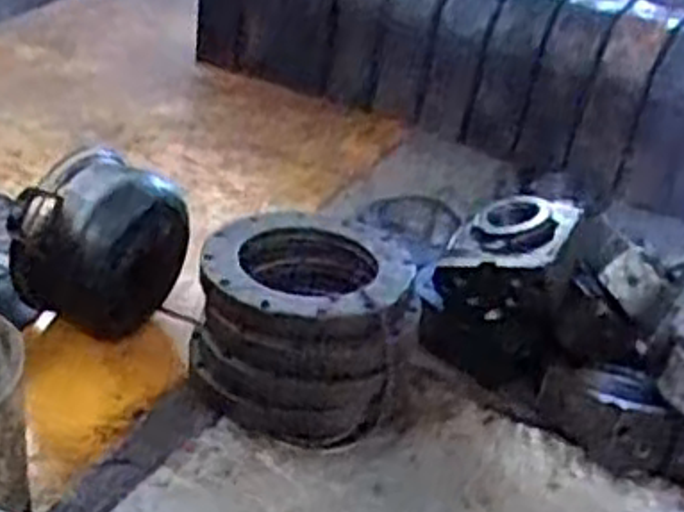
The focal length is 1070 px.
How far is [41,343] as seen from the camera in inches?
57.33

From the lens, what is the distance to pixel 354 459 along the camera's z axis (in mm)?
1284

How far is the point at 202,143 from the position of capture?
6.968ft

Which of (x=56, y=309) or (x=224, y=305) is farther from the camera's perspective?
(x=56, y=309)

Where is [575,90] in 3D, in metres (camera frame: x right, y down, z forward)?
(0.546, -0.387, 2.558)

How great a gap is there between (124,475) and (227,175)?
3.055 feet

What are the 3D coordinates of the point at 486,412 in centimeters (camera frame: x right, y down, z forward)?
(19.0, 20.7, 140.4)

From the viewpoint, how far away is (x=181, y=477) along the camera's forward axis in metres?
1.187

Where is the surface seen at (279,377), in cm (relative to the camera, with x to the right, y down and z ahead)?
(-7.5, 14.5, 126.9)

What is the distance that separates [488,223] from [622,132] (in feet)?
3.997

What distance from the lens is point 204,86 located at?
236.8 centimetres

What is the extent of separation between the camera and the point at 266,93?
248.1 centimetres

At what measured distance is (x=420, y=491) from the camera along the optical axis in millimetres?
1283

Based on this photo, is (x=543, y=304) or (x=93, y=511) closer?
(x=93, y=511)

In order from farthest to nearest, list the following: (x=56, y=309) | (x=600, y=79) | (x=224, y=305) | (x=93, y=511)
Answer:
(x=600, y=79)
(x=56, y=309)
(x=224, y=305)
(x=93, y=511)

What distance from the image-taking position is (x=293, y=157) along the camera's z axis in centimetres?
218.9

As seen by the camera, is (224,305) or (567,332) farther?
(567,332)

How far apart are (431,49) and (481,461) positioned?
129.5 cm

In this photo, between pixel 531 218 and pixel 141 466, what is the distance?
2.264 feet

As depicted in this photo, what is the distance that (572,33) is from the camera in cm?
250.6

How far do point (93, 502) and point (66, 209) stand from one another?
1.283 ft

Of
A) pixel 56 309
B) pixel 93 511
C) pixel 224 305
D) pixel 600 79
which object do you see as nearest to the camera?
pixel 93 511

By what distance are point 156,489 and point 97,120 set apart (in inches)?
46.50
